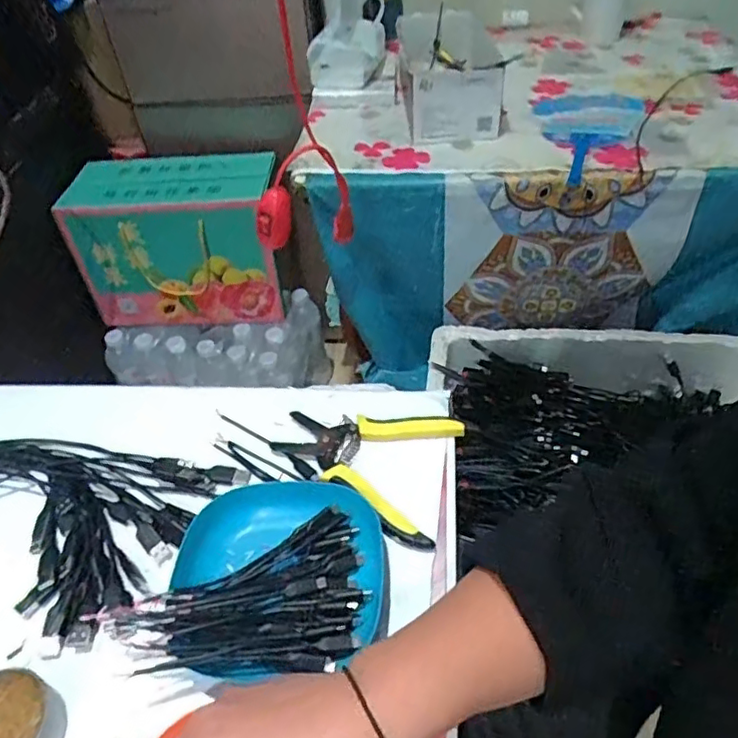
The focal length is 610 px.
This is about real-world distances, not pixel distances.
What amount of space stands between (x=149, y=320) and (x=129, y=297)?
50 mm

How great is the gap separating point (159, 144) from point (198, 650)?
0.889m

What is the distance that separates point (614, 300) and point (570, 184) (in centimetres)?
24.2

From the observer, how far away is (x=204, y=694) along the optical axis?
1.265 feet

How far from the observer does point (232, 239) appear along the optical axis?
36.37 inches

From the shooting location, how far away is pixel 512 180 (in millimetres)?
760

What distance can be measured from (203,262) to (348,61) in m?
0.367

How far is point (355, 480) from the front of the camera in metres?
0.470

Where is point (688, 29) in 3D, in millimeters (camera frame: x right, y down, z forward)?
(514, -547, 986)

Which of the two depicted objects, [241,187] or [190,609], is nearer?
[190,609]

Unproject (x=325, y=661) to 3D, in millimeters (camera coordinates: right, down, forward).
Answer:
(-27, 180, 377)

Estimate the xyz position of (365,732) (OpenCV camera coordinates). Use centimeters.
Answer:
(-0.2, 16.3, 27.4)

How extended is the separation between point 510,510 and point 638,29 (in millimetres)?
926

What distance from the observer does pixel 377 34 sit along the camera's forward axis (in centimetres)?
92.7

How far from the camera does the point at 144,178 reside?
943 mm

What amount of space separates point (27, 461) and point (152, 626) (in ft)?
0.696

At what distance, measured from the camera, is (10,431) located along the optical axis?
21.48 inches

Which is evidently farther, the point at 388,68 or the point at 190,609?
the point at 388,68

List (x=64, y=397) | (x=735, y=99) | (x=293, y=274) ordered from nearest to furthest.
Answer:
1. (x=64, y=397)
2. (x=735, y=99)
3. (x=293, y=274)

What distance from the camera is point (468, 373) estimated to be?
85.0cm

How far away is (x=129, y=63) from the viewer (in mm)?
924

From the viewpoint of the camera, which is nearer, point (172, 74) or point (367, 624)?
point (367, 624)

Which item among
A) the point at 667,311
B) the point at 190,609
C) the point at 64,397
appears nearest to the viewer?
the point at 190,609
